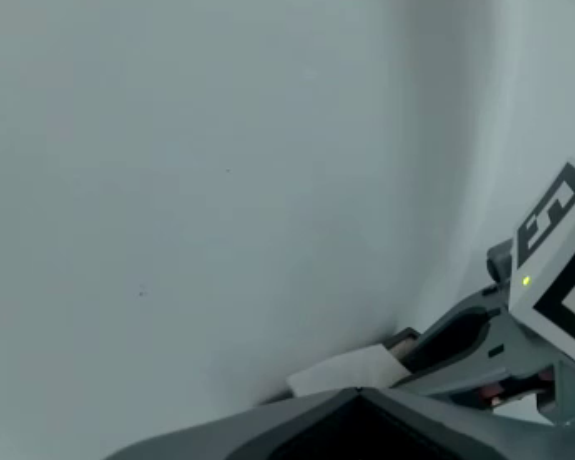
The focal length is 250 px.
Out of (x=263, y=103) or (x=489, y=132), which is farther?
(x=489, y=132)

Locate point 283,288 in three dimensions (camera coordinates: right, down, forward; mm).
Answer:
(-3, 36, 157)

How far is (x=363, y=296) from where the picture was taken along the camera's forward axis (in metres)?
0.21

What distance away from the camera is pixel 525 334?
0.08 metres

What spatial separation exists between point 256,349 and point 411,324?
9.63 inches

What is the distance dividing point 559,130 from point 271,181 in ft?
1.47

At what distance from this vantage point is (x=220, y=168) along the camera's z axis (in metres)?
0.12

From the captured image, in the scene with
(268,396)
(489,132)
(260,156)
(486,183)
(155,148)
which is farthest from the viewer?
(486,183)

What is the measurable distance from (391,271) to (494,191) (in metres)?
0.29

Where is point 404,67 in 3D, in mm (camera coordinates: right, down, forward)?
(75, -121, 156)

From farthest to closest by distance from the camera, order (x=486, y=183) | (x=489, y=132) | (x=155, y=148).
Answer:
(x=486, y=183)
(x=489, y=132)
(x=155, y=148)

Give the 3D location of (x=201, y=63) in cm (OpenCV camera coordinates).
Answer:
(-3.8, -6.7, 9.9)

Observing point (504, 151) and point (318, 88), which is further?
point (504, 151)

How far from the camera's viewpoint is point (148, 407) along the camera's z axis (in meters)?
0.12

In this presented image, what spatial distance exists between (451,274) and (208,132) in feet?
1.27

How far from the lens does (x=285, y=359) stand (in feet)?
0.57

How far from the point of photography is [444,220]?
0.26 m

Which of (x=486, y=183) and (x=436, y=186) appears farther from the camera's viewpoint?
(x=486, y=183)

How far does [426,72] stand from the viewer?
16.8 cm

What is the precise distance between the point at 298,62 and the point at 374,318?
0.740ft

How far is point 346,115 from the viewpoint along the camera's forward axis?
0.14 m

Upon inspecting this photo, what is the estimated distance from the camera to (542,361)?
0.215 feet

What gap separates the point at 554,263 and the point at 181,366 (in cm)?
18.2
